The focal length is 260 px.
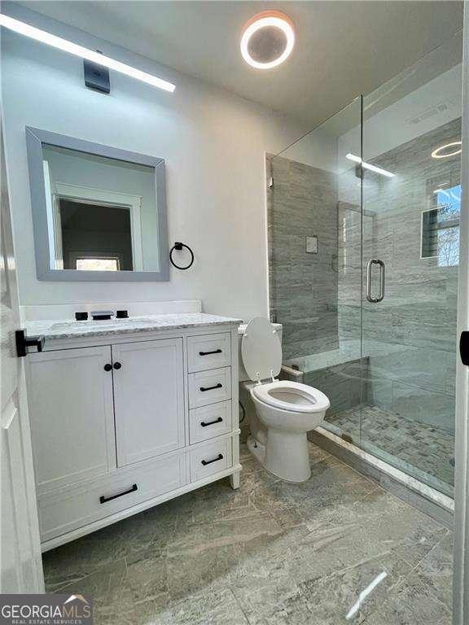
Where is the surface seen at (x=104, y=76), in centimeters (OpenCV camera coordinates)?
(-74, -134, 149)

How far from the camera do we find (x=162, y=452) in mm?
1241

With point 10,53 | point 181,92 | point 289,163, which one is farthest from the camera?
point 289,163

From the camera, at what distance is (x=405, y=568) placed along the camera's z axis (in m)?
1.05

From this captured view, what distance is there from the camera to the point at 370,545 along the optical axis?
114 cm

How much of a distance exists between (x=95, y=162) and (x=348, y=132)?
6.62 ft

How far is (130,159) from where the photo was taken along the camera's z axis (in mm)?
1592

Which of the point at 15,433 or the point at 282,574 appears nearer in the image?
the point at 15,433

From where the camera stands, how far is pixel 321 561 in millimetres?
1082

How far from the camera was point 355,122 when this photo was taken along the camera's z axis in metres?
2.13

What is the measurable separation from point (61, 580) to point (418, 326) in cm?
254

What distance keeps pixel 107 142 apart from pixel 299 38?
50.5 inches

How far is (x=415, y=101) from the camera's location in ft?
6.25

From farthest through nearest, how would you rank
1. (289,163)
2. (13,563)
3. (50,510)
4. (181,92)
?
(289,163), (181,92), (50,510), (13,563)

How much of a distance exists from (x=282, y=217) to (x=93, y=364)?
72.3 inches

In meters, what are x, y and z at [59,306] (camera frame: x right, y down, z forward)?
(-0.96, -0.03, 1.44)

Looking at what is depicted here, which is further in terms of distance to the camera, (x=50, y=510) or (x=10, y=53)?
(x=10, y=53)

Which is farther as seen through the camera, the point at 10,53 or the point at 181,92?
the point at 181,92

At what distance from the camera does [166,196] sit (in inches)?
67.7

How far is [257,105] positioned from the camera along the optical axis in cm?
206

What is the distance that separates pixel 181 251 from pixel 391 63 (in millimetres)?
1894

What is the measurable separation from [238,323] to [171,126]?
4.57 feet

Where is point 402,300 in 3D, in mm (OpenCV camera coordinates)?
(1367, -96, 2131)
